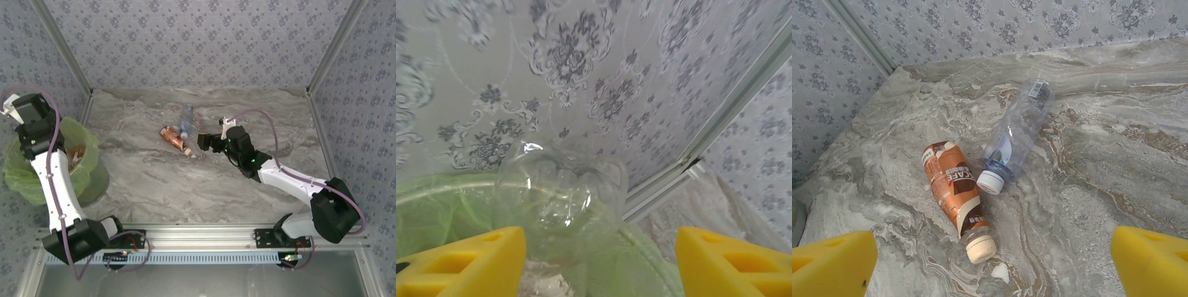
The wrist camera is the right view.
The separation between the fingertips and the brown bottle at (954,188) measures 0.203 m.
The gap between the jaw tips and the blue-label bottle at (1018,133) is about 0.239 m.
